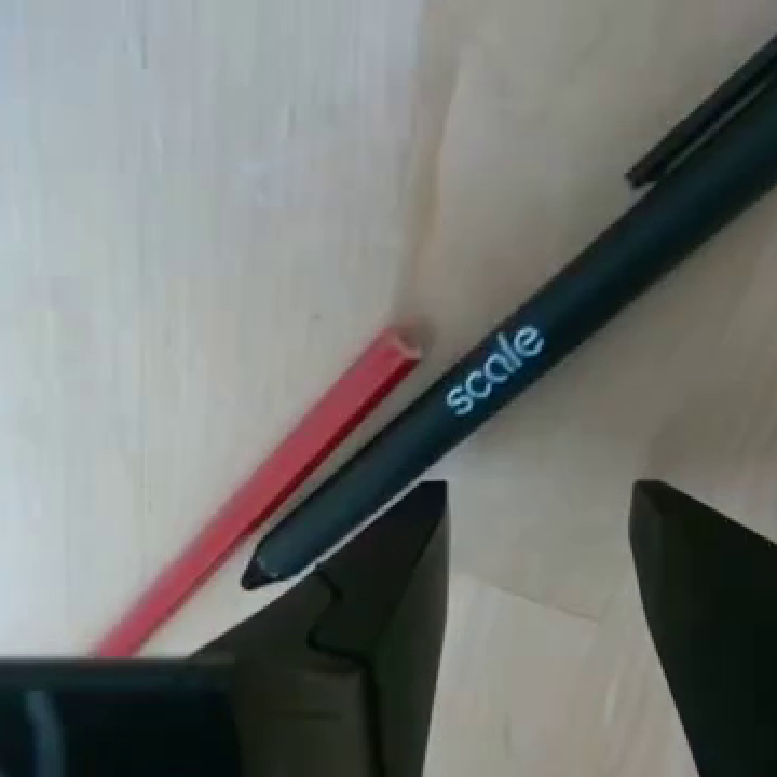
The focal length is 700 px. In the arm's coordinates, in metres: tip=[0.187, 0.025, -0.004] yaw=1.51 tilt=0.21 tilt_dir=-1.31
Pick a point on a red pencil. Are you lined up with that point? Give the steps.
Red pencil: at (264, 497)
Where the gripper would land: (557, 465)
Error right in the image ~ -0.059 m
Error up in the image ~ -0.015 m
Image right, in the arm's axes = (cos(yaw), sin(yaw)) = (cos(1.51), sin(1.51)) = (0.061, 0.998)
Image up, in the arm's axes = (-sin(yaw), cos(yaw)) = (-0.998, 0.061)
Move = error right * image right + error up * image up = -0.059 * (0.061, 0.998) + (-0.015) * (-0.998, 0.061) = (0.011, -0.060) m
New position = tip + move = (0.187, 0.025) + (0.011, -0.060) = (0.198, -0.035) m
Length of the move = sqrt(0.011**2 + (-0.060)**2) = 0.061 m
Lined up (within 0.02 m)? 0.061 >= 0.02, so no
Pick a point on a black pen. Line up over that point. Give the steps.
Black pen: at (540, 344)
Where the gripper would land: (557, 465)
Error right in the image ~ -0.003 m
Error up in the image ~ 0.026 m
Image right, in the arm's axes = (cos(yaw), sin(yaw)) = (cos(1.51), sin(1.51)) = (0.061, 0.998)
Image up, in the arm's axes = (-sin(yaw), cos(yaw)) = (-0.998, 0.061)
Move = error right * image right + error up * image up = -0.003 * (0.061, 0.998) + 0.026 * (-0.998, 0.061) = (-0.026, -0.001) m
New position = tip + move = (0.187, 0.025) + (-0.026, -0.001) = (0.161, 0.024) m
Length of the move = sqrt((-0.026)**2 + (-0.001)**2) = 0.026 m
Lined up before the move (within 0.02 m)? 0.026 >= 0.02, so no
